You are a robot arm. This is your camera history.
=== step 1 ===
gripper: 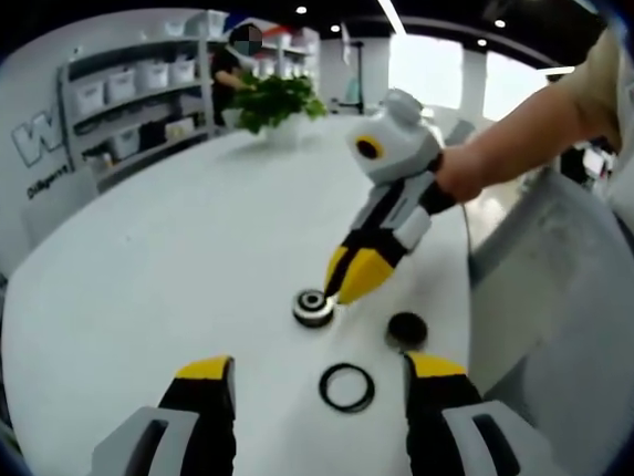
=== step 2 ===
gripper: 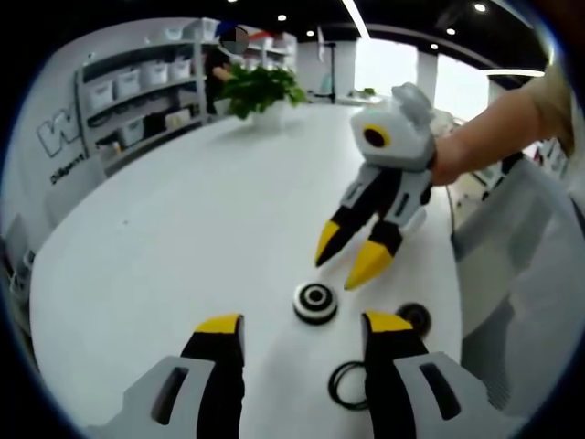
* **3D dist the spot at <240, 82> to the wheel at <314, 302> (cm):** 74.4
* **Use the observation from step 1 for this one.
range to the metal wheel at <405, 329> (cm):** 20.0
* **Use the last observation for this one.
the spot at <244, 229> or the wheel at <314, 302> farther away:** spot at <244, 229>
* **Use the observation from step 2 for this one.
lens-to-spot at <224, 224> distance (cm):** 28.4
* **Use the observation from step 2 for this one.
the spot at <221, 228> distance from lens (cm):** 27.8
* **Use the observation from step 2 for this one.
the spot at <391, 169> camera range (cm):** 18.4
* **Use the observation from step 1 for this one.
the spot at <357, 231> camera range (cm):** 22.4
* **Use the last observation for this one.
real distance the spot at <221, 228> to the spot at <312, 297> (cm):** 17.8
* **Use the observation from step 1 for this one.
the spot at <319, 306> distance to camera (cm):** 22.9
